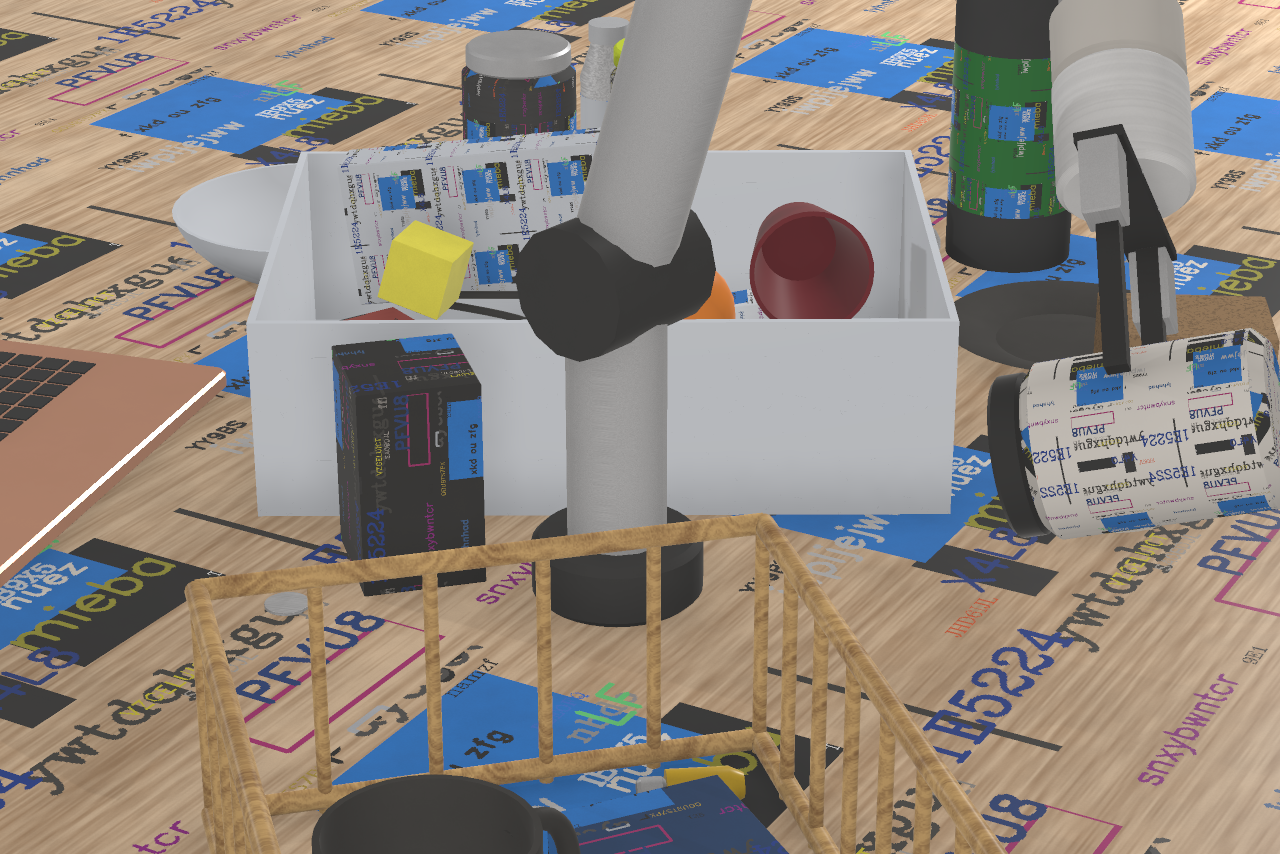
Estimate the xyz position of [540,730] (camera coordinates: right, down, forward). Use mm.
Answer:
(-48, 146, 1382)

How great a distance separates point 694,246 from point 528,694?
247mm

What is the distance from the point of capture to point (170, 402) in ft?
5.848

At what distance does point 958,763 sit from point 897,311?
57.5 cm

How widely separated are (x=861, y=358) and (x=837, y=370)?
0.050 ft

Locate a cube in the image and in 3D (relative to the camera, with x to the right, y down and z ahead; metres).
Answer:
(425, 269), at (-0.132, -0.097, 1.767)

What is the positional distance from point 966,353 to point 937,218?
0.845 feet

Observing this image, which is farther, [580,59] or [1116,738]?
[580,59]

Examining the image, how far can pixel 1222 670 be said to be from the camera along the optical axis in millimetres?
1495

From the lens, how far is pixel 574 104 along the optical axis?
2040 millimetres

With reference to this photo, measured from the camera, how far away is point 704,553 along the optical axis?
1619 mm

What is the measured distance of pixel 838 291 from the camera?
5.936 feet

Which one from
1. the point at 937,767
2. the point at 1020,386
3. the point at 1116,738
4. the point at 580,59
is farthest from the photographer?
the point at 580,59

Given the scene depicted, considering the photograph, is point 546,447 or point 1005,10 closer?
point 546,447

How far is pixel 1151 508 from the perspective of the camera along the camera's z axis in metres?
1.280

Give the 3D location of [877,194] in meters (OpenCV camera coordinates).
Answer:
(0.156, -0.153, 1.897)

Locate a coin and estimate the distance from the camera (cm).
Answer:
[286,604], 155.9 cm

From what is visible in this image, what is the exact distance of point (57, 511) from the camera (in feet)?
5.385

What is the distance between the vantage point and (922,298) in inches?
69.78
